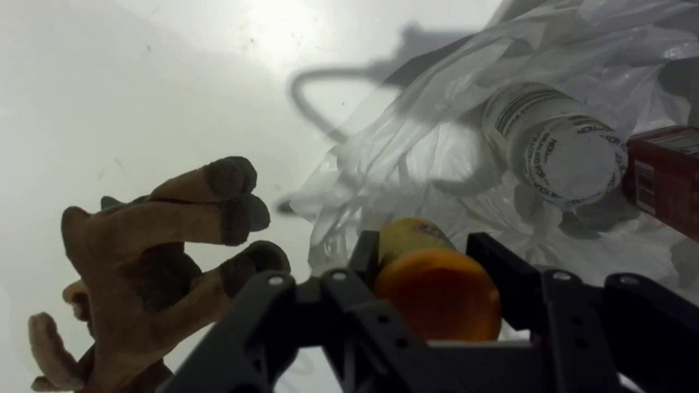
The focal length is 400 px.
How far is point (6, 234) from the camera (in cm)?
30.7
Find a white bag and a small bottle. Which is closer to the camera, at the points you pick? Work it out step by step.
White bag: pixel (416, 168), depth ~ 26.5 cm
Small bottle: pixel (559, 148), depth ~ 17.2 cm
Depths: 17.2 < 26.5
Answer: small bottle
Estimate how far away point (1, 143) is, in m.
0.281
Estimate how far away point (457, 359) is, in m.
0.090
